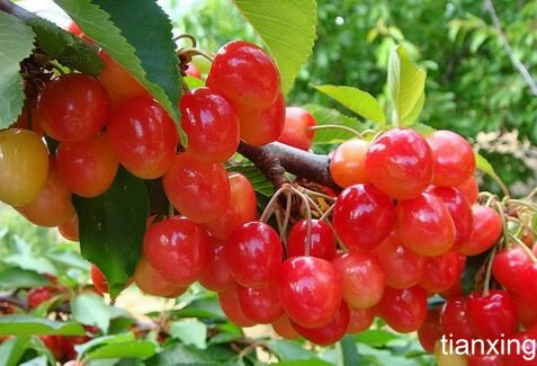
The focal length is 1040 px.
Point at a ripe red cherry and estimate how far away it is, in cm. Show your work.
Location: (143, 137)
Opposite edges: (130, 99), (158, 177)
Apparent size = √((158 − 130)² + (177 − 99)²) = 83 px
Real size ≈ 2.4 cm
Distance = focal length × real size / apparent size = 1040 × 2.4 / 83 = 30.1 cm
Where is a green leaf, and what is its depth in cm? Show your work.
Location: (114, 228)
Opposite edges: (110, 295), (121, 167)
Apparent size = √((121 − 110)² + (295 − 167)²) = 128 px
Real size ≈ 4.1 cm
Distance = focal length × real size / apparent size = 1040 × 4.1 / 128 = 33.3 cm
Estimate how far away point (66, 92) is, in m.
0.293
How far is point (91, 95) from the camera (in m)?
0.294
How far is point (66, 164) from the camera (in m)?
0.306
